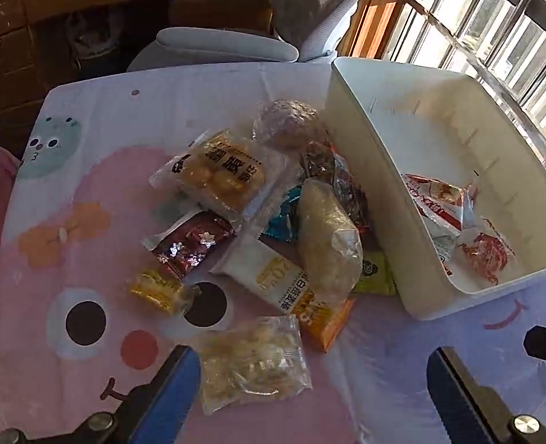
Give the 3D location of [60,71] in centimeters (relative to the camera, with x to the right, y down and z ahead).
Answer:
(-86.9, -62.6, 114.8)

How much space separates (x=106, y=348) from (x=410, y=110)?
1.621ft

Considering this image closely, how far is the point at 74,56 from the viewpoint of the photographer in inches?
48.19

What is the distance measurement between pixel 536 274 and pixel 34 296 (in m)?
0.48

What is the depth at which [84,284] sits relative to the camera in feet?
0.97

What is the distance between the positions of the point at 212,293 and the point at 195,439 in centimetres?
12.8

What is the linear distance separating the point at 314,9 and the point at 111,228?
2.128ft

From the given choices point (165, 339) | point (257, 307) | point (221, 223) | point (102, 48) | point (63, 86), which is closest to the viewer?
point (165, 339)

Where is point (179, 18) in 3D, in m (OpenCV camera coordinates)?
(-0.312, -0.657, 0.971)

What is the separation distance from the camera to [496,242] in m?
0.33

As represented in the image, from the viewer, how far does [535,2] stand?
0.39 metres

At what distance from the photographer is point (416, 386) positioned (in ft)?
0.90

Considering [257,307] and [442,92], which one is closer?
[257,307]

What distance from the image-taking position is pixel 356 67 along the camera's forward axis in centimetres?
40.6

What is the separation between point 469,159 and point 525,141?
0.10 meters

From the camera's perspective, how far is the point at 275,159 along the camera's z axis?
34.3 cm

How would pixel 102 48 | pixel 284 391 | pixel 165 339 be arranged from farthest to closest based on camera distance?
pixel 102 48
pixel 165 339
pixel 284 391

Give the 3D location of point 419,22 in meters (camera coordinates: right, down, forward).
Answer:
(0.347, -0.512, 0.722)

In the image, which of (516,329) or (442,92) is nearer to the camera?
(516,329)

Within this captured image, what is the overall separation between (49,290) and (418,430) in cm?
36.7

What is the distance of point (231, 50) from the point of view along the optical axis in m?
0.51

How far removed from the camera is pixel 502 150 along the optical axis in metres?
0.41
